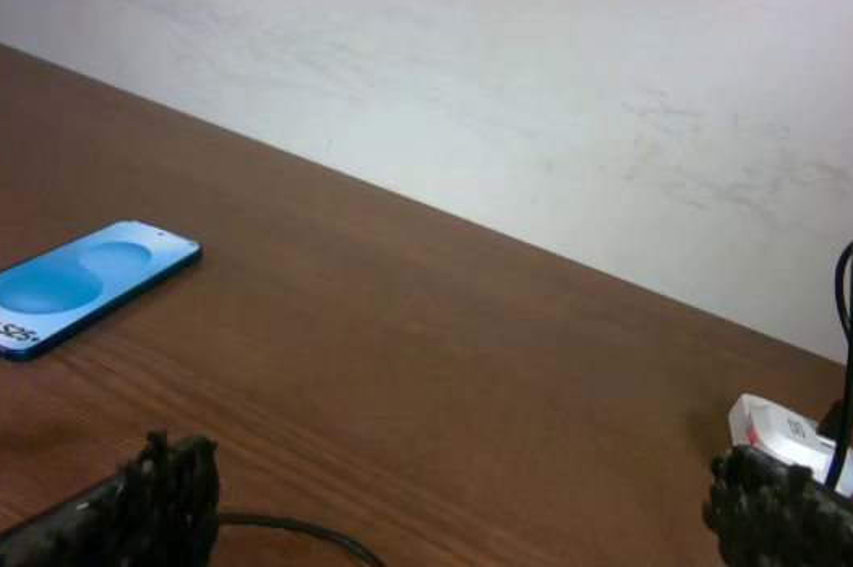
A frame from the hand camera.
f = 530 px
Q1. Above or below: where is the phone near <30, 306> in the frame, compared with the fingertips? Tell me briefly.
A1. The phone near <30, 306> appears above the fingertips in the frame.

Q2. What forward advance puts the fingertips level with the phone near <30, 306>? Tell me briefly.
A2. I'd say 0.210 m.

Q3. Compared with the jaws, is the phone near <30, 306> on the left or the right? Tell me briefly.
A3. Going by the photo, left.

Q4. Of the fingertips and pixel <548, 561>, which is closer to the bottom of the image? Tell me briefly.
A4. Pixel <548, 561> is closer to the bottom edge than the fingertips.

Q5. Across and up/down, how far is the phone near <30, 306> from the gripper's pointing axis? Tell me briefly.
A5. Move 0.275 m to the left and 0.081 m down.

